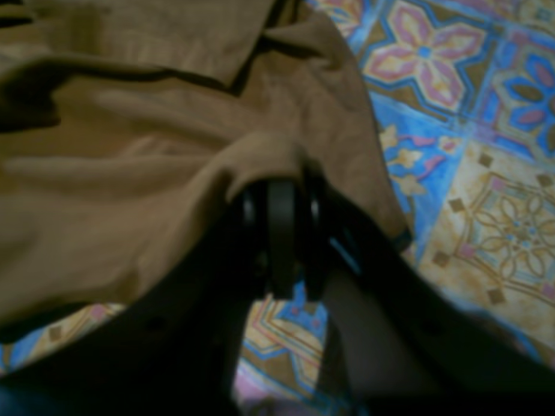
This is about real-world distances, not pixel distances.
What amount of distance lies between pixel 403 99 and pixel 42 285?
9.08 inches

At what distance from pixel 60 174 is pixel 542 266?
0.868ft

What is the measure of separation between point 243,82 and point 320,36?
5.1 centimetres

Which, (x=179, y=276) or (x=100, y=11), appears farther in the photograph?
(x=100, y=11)

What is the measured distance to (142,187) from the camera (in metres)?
0.178

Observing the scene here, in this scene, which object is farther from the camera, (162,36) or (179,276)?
(162,36)

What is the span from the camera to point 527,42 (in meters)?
0.208

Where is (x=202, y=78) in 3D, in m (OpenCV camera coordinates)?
(-0.043, -0.076, 0.194)

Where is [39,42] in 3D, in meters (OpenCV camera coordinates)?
(-0.146, -0.102, 0.207)

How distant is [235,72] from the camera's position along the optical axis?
19.0 centimetres

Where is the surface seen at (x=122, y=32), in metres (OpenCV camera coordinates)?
(-0.093, -0.106, 0.201)

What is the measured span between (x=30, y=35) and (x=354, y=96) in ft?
0.668

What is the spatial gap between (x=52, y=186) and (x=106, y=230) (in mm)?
41

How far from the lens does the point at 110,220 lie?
176 mm

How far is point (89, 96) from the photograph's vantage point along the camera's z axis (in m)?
0.192

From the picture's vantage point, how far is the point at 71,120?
19.4 cm

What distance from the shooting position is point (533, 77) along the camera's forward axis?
0.659 feet

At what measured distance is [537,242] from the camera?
0.175m

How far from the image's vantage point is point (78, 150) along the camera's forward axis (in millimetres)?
191

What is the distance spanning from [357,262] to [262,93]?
14.5 cm

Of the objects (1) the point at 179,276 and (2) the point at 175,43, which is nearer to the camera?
(1) the point at 179,276
